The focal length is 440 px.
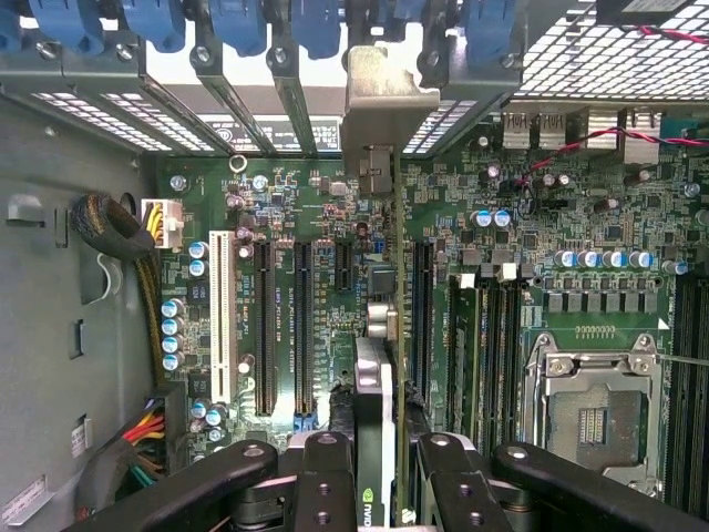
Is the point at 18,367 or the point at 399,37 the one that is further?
the point at 18,367

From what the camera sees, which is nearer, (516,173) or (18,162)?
(18,162)

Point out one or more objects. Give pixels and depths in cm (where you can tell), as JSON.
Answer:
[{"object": "silver processor socket", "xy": [593, 409], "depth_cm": 23.5}, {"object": "green motherboard", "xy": [533, 211], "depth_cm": 22.9}, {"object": "gpu", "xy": [373, 384]}]

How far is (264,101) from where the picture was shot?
141 millimetres

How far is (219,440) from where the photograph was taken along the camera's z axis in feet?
0.76

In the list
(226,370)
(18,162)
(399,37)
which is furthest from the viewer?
(226,370)

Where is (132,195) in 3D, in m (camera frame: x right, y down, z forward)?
(-0.107, -0.037, 0.210)

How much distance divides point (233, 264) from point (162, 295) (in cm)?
4.2

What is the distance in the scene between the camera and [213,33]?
0.11 m

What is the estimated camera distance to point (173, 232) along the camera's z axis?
0.21 metres

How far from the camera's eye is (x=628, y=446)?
0.24m

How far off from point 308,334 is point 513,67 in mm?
158

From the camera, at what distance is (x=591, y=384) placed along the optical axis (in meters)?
0.23

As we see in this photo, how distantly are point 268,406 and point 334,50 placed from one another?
179 mm

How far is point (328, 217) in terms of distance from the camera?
0.23m

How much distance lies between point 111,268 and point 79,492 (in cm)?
8.8

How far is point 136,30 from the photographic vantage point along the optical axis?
0.342ft

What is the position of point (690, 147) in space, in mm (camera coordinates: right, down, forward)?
(179, -65, 229)
